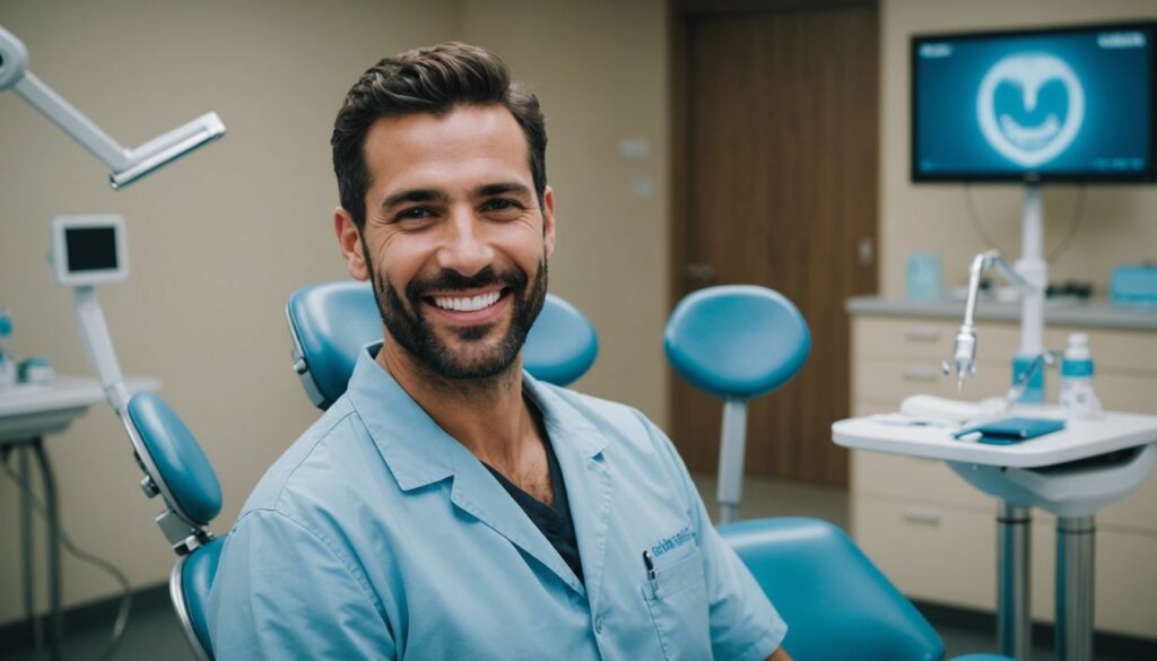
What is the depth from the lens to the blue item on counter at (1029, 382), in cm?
274.2
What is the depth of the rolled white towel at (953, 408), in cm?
260.0
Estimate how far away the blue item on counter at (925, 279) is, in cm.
396.9
